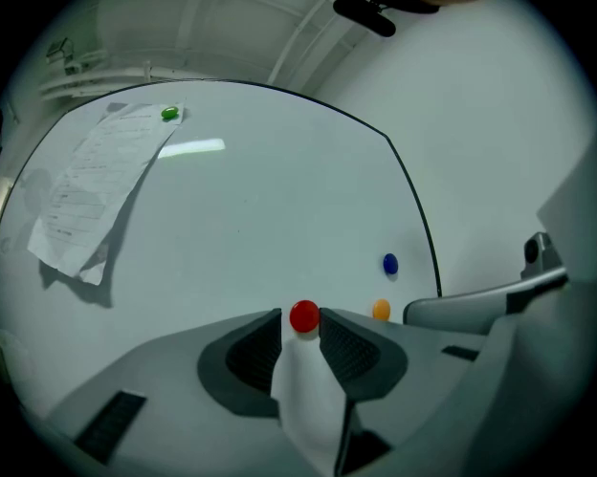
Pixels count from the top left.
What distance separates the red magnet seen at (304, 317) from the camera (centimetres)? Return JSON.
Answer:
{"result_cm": 11.8}
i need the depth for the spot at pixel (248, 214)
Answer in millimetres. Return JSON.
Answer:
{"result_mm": 139}
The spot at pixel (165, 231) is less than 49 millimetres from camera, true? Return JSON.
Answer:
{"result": false}
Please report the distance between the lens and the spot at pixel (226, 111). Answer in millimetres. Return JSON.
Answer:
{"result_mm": 178}
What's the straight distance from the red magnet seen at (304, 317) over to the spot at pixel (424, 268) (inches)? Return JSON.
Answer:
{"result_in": 10.0}
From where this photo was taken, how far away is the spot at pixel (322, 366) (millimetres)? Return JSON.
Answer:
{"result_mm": 114}
